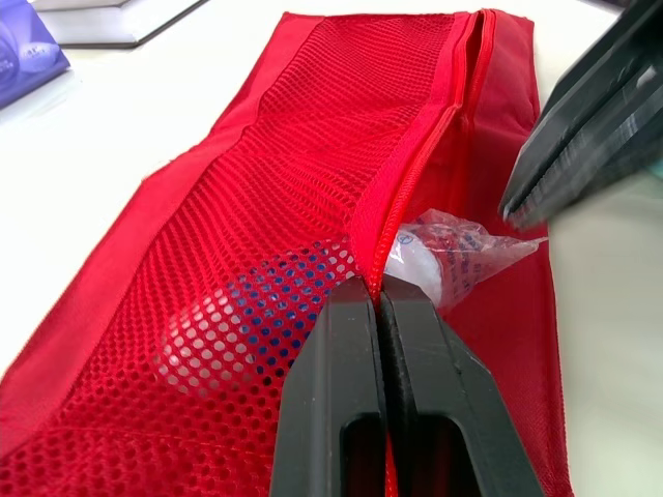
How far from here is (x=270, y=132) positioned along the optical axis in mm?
202

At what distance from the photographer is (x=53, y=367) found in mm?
140

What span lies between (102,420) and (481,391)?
0.105 meters

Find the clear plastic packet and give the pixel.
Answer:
[456, 249]

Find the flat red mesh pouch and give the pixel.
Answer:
(310, 134)

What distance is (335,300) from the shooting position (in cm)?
7.5

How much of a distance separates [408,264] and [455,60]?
0.419 feet

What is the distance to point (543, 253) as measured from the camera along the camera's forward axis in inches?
5.62

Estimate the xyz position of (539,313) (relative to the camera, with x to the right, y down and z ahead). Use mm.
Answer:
(64, 19, 126)

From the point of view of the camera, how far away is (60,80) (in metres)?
0.380

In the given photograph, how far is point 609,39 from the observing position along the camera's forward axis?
108 mm

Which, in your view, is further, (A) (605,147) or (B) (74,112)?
(B) (74,112)

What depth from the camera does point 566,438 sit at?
0.108m

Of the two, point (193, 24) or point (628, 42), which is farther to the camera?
point (193, 24)

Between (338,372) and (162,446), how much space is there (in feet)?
0.229

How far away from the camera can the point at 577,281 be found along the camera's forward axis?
0.135 meters

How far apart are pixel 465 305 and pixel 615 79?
0.240 ft

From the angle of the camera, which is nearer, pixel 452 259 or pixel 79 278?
pixel 452 259

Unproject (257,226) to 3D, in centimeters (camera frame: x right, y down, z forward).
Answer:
(-2.8, -0.9, 15.0)
